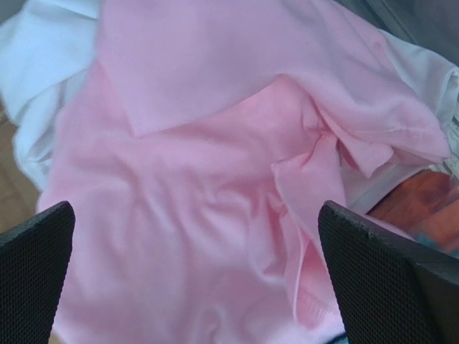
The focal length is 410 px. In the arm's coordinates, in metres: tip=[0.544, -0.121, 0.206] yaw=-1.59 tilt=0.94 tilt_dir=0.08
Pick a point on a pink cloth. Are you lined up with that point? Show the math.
Pink cloth: at (246, 93)
Where the gripper would land, going straight down: (226, 192)
Error right in the picture ≈ 0.016 m
Error up in the picture ≈ 0.054 m
Picture right, in the arm's axes = (cos(yaw), sin(yaw)) = (cos(-1.59), sin(-1.59)) = (-0.019, -1.000)
Picture up, in the arm's axes = (-sin(yaw), cos(yaw)) = (1.000, -0.019)
Move = error right × picture right + error up × picture up = 0.016 × (-0.019, -1.000) + 0.054 × (1.000, -0.019) = (0.054, -0.017) m
New position = tip + move = (0.544, -0.121) + (0.054, -0.017) = (0.598, -0.138) m
Length of the move = √(0.054² + (-0.017)²) = 0.057 m
Lined up (within 0.02 m)? 0.057 ≥ 0.02, so no
